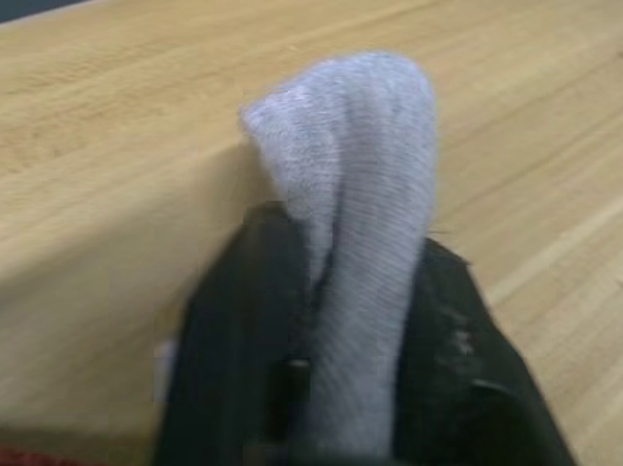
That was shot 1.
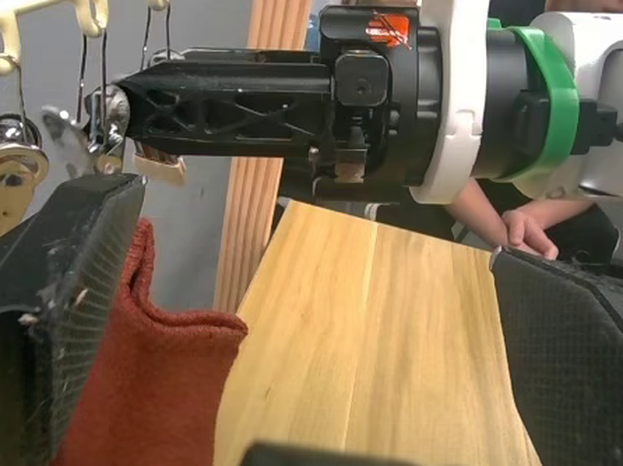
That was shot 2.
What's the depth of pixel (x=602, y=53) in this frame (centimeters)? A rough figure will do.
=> I'd estimate 15 cm.
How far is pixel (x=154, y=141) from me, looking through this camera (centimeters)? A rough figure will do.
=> I'd say 15 cm.
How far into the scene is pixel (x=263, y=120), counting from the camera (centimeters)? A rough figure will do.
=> About 15 cm from the camera.
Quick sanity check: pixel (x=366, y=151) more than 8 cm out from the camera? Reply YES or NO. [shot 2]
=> YES
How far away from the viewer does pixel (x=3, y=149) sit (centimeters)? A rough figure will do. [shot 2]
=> 11 cm, roughly.
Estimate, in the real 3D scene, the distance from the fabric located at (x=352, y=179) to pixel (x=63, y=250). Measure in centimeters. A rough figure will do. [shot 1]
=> It's about 7 cm.
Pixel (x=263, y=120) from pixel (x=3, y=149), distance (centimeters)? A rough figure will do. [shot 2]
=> About 6 cm, straight-line.
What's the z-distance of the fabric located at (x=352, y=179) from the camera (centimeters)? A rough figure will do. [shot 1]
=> About 8 cm.
